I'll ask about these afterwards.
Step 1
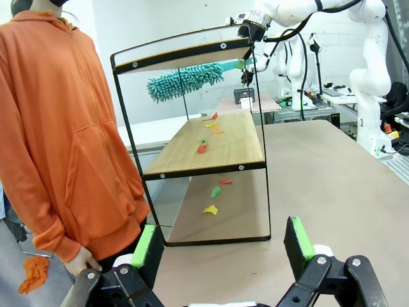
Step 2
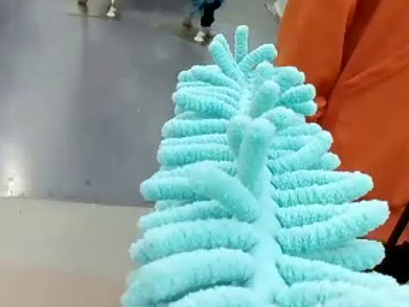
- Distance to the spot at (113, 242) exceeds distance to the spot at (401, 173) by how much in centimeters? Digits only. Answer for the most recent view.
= 99
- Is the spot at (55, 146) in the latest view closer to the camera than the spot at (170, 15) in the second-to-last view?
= Yes.
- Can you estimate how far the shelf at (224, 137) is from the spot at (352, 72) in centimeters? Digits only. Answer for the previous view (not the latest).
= 82
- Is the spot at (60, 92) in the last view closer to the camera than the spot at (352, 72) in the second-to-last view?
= No.
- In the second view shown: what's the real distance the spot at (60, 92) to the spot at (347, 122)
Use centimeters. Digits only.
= 194
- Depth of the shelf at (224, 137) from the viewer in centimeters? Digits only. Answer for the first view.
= 49
